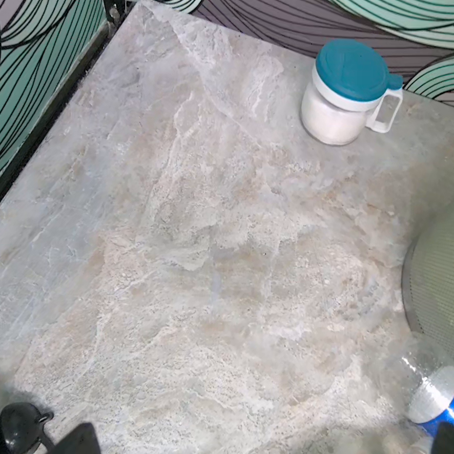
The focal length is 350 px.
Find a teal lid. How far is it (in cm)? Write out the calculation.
Pixel: (352, 70)
Edges: (326, 44), (379, 97)
Apparent span = √((379 − 326)² + (97 − 44)²) = 75 px
True span ≈ 8.2 cm
Depth = focal length × true span / apparent span = 350 × 8.2 / 75 = 38.3 cm
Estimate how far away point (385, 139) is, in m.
0.459
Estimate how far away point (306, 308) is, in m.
0.339
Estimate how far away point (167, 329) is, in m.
0.306
